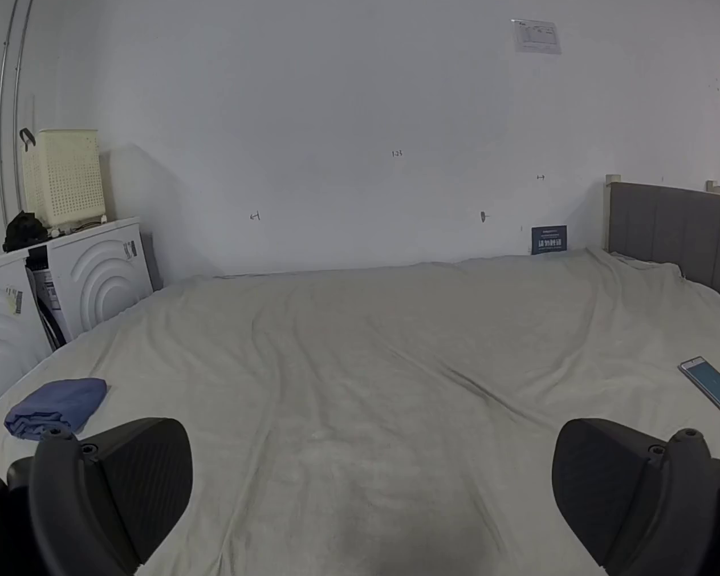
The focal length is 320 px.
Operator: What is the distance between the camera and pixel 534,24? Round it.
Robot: 37 inches.
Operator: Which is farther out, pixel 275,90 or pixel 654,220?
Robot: Pixel 275,90.
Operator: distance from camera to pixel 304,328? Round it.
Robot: 32 inches.
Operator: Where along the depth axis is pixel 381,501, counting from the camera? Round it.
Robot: 14 inches.
